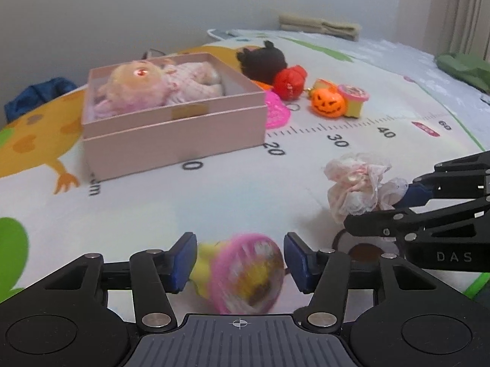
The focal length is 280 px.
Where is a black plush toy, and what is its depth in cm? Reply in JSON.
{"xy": [264, 63], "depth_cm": 46.4}
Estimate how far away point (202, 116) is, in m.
0.281
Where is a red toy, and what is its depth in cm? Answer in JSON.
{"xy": [289, 82], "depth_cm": 43.3}
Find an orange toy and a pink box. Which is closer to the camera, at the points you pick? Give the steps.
Orange toy: at (328, 102), depth ≈ 40.1 cm
Pink box: at (161, 136), depth ≈ 27.4 cm
Compare the depths: 27.4 < 40.1
Closer to the camera: pink box
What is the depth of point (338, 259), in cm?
9.4
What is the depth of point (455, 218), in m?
0.119
